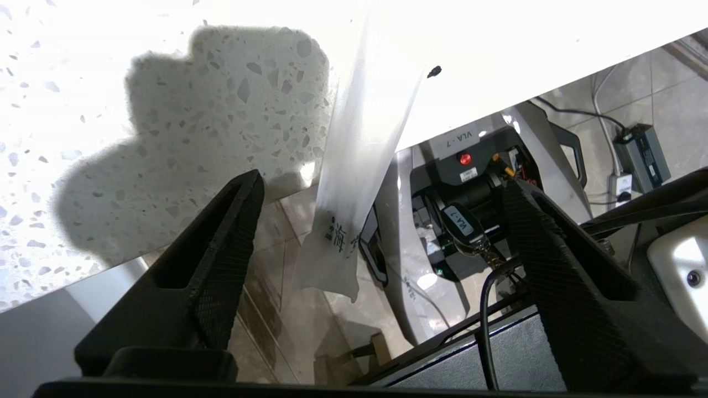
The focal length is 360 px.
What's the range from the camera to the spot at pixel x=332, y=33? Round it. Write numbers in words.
thirteen centimetres
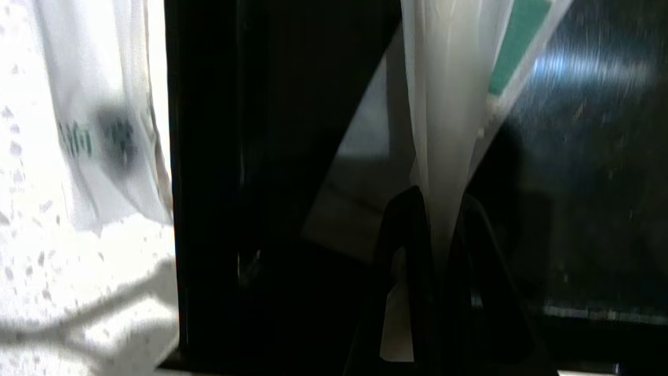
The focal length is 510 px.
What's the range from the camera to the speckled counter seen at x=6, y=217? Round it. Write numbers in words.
eighteen centimetres
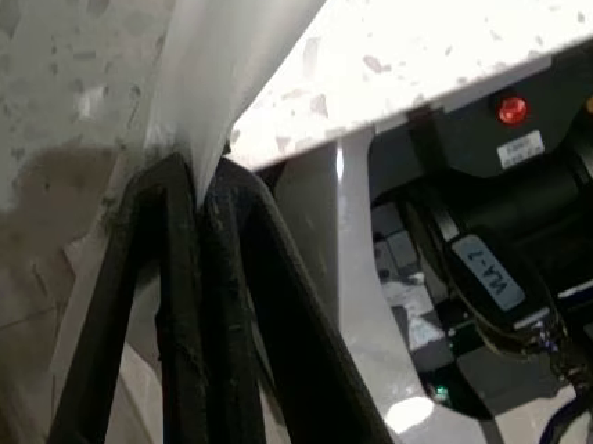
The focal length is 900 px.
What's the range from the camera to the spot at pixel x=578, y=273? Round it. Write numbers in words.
ninety-three centimetres
